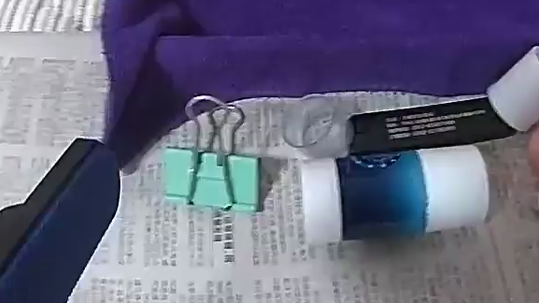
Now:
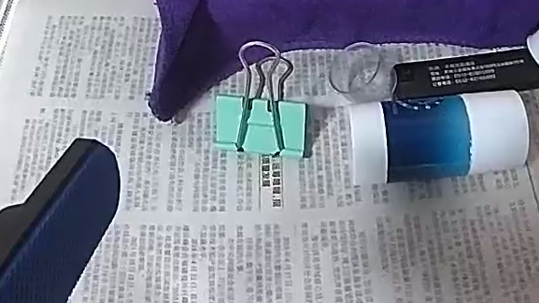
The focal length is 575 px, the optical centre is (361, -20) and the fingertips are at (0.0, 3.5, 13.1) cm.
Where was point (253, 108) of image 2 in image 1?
[203, 161]
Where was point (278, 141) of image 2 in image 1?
[230, 196]
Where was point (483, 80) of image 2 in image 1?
[442, 132]
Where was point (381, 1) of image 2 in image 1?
[340, 46]
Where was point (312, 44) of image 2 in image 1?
[266, 92]
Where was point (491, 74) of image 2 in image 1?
[451, 125]
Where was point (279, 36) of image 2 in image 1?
[232, 86]
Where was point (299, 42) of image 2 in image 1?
[253, 90]
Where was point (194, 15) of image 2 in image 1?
[143, 65]
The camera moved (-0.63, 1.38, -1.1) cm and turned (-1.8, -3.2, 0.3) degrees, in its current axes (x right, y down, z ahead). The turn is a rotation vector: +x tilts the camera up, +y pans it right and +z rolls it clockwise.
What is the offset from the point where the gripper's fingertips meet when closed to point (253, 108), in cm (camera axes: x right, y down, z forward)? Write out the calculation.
In image 1: (203, 161)
Lens distortion: too large to triangulate
Estimated depth ≈ 24.8 cm
Right of the camera ≈ -4.8 cm
Down from the camera ≈ 5.7 cm
Offset = (right, down, depth) - fingertips = (-4.8, 5.7, 24.8) - (0.0, 3.5, 13.1) = (-4.8, 2.2, 11.7) cm
Between the fingers? no
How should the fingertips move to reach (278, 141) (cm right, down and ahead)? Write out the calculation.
In image 1: (230, 196)
Lens distortion: too large to triangulate
Estimated depth ≈ 24.7 cm
Right of the camera ≈ -3.7 cm
Down from the camera ≈ 7.2 cm
Offset = (right, down, depth) - fingertips = (-3.7, 7.2, 24.7) - (0.0, 3.5, 13.1) = (-3.7, 3.7, 11.6) cm
Between the fingers? no
